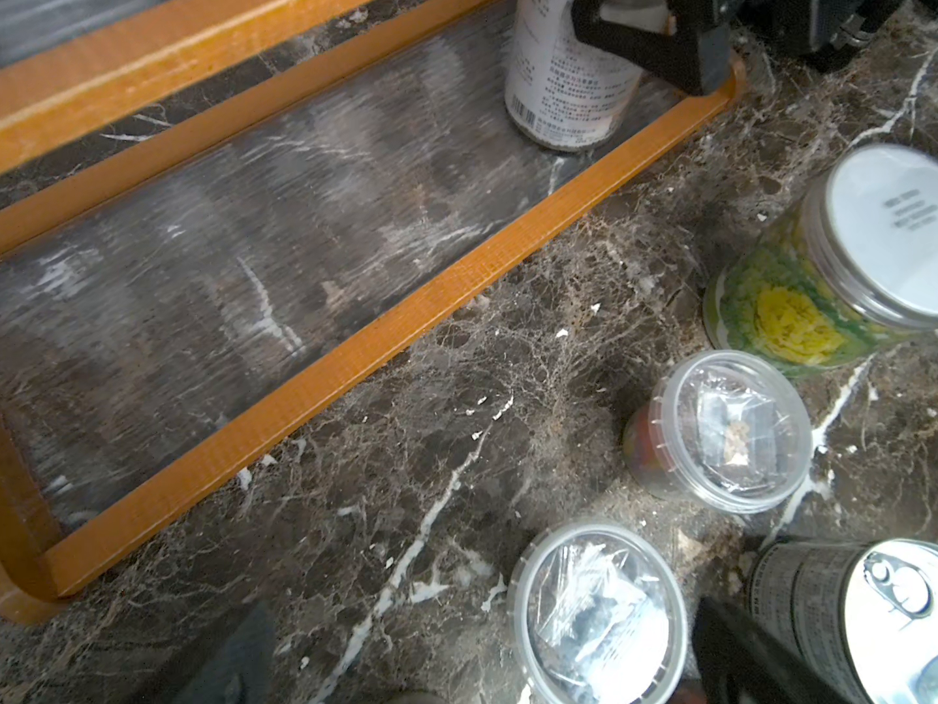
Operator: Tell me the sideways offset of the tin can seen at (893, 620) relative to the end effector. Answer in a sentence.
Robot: In the left-right direction, the tin can seen at (893, 620) is displaced from the claw by 0.170m right.
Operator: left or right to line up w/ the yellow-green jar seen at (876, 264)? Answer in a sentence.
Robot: To grasp the yellow-green jar seen at (876, 264), the jaws have to slide right.
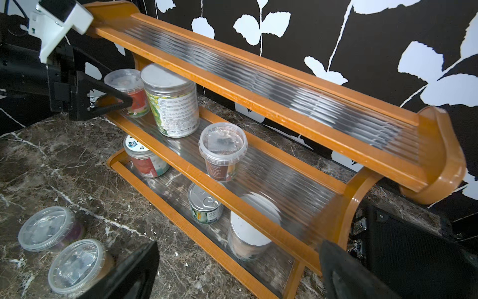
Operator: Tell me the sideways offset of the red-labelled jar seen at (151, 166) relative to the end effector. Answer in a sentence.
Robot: In the left-right direction, the red-labelled jar seen at (151, 166) is displaced from the claw by 0.200m left.
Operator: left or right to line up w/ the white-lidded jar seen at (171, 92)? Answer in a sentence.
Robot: To grasp the white-lidded jar seen at (171, 92), the jaws have to slide left.
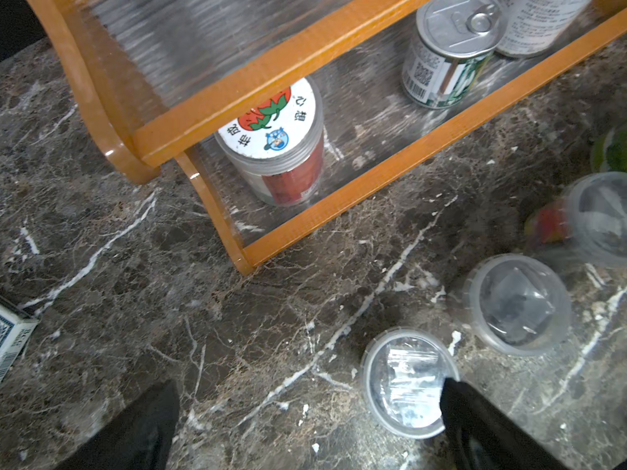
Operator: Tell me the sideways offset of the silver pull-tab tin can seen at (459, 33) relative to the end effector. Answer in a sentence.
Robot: In the left-right direction, the silver pull-tab tin can seen at (459, 33) is displaced from the claw by 0.127m right.
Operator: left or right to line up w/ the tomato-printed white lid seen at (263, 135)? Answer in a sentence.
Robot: To grasp the tomato-printed white lid seen at (263, 135), the jaws have to slide left.
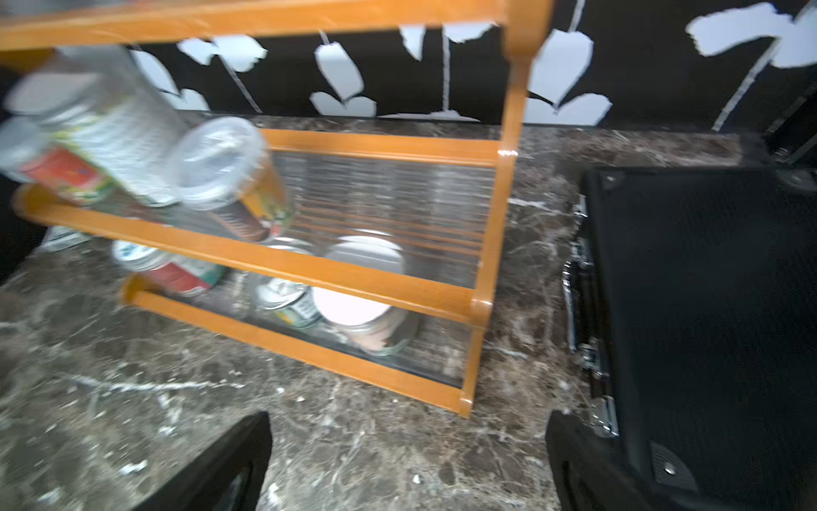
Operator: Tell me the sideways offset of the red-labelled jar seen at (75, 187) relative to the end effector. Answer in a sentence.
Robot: In the left-right direction, the red-labelled jar seen at (75, 187) is displaced from the claw by 0.333m left.
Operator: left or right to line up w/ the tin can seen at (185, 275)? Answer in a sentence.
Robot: To grasp the tin can seen at (185, 275), the jaws have to slide left.
